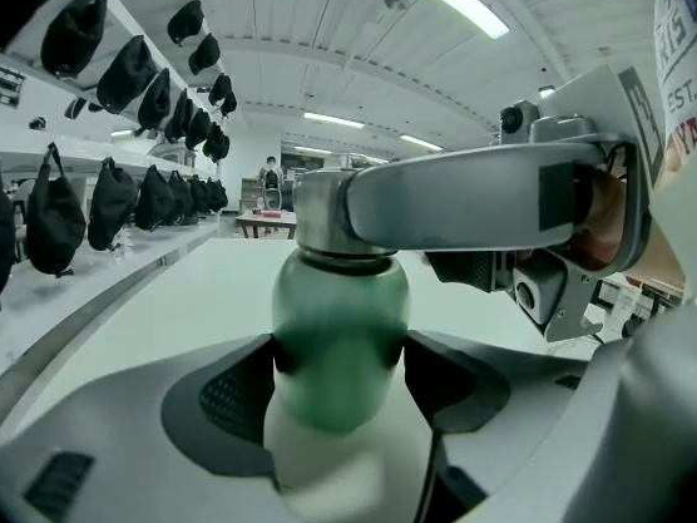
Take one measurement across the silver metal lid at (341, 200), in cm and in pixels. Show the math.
Physical span ≈ 3.4 cm
Edges: (340, 169), (345, 254)
Span in pixels = √((345 − 340)² + (254 − 169)²) = 85 px
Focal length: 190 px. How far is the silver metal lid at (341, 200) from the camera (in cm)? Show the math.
Depth = focal length × physical span ÷ span in pixels = 190 × 3.4 ÷ 85 = 7.6 cm
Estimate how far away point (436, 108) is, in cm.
280.7
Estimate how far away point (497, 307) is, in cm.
24.7
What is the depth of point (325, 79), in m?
2.507
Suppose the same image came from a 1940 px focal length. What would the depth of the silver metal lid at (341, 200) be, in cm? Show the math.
Depth = focal length × physical span ÷ span in pixels = 1940 × 3.4 ÷ 85 = 77.6 cm
